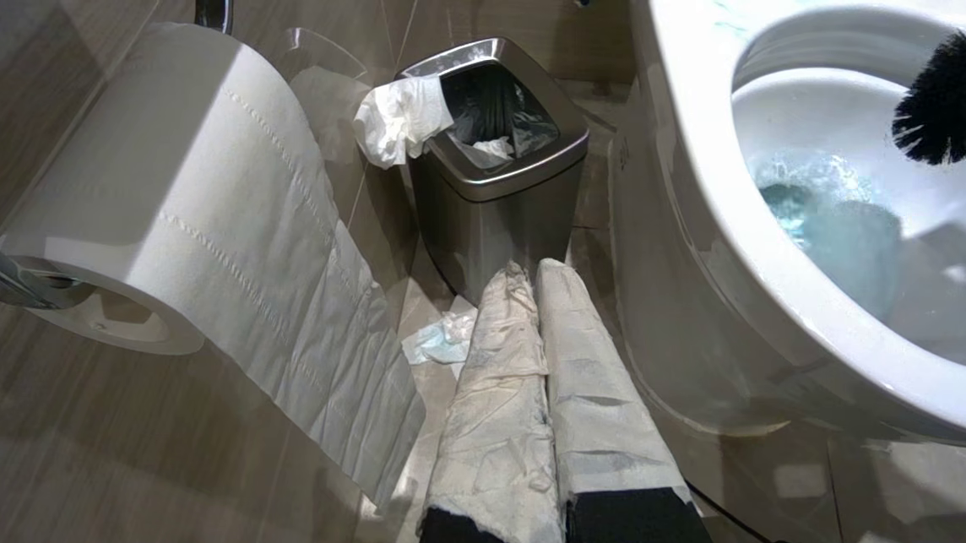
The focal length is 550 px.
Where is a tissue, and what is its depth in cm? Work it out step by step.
Pixel: (402, 115)
Opposite edges: (355, 137), (447, 107)
Size in the image = √((447 - 355)² + (137 - 107)²) = 97 px
Physical size ≈ 10.9 cm
Distance = focal length × physical size / size in the image = 550 × 10.9 / 97 = 61.8 cm
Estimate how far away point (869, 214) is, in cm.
60.3
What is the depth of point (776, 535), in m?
0.705
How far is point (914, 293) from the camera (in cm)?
52.5
